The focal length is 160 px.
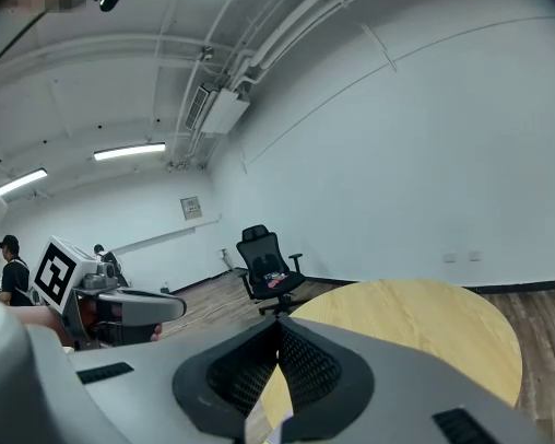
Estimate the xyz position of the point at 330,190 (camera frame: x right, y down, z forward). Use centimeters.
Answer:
(59.3, -35.5, 180.4)

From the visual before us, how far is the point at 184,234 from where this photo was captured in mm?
3728

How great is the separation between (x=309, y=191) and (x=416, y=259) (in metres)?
1.376

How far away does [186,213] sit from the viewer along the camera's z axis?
12.524 feet

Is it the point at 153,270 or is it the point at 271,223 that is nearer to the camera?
the point at 271,223

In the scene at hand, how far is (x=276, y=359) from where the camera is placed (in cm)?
8.7

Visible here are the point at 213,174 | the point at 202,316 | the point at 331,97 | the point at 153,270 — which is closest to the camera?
the point at 331,97

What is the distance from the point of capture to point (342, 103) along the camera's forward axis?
57.21 inches

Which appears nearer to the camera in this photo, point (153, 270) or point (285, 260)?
point (285, 260)

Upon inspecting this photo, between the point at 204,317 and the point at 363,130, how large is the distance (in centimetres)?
295.2

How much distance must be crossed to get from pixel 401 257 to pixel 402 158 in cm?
91.1

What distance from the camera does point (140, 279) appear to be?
116.14 inches

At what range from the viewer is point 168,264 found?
3396mm

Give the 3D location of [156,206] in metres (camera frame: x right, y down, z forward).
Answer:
(-2.862, -0.427, 3.427)

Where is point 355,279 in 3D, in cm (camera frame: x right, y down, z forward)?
(92.4, 66.3, 176.0)

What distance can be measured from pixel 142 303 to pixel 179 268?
4164 millimetres

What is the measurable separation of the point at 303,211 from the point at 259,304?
4.552 feet

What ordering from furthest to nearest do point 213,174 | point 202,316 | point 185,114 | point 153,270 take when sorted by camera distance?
point 213,174 > point 153,270 > point 185,114 > point 202,316

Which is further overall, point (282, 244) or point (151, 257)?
point (151, 257)

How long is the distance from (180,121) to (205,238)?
270.3cm

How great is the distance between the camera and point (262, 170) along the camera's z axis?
2.591 meters

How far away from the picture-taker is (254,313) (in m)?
1.847

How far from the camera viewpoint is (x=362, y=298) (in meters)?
0.468
